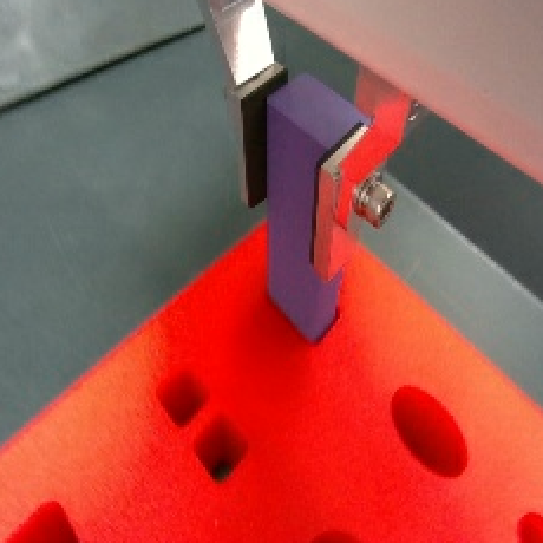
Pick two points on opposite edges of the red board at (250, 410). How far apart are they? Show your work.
Real span ≈ 22.6 cm
Endpoints: (48, 410), (539, 410)
Span in the image = 539 - 48 = 491 px
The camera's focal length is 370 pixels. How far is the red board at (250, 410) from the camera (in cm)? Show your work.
Depth = focal length · real span / span in the image = 370 · 22.6 / 491 = 17.0 cm
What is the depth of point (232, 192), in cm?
30.2
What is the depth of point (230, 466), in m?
0.19
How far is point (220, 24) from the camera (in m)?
0.12
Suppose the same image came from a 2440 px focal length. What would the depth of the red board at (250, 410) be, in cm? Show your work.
Depth = focal length · real span / span in the image = 2440 · 22.6 / 491 = 112.3 cm
